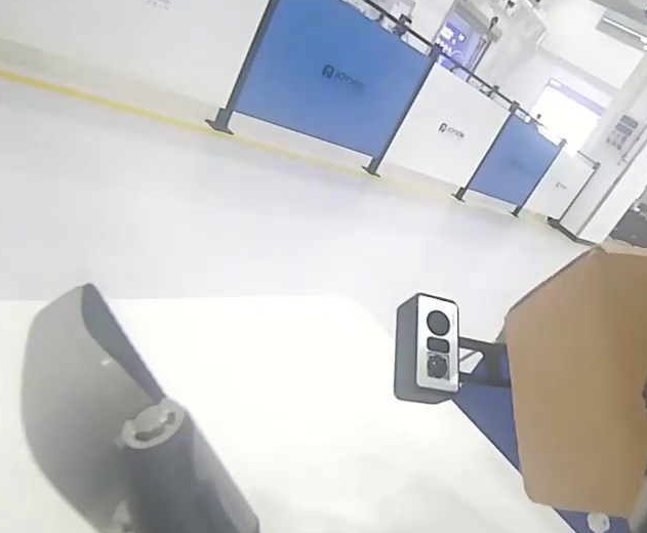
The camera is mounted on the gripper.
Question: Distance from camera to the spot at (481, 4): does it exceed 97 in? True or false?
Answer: true

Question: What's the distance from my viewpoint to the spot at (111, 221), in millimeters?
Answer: about 2065 mm

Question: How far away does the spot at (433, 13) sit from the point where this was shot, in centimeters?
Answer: about 604 cm

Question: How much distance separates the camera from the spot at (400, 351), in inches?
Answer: about 12 in

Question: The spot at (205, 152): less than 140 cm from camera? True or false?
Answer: false

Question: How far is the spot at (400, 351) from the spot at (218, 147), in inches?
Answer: about 124 in

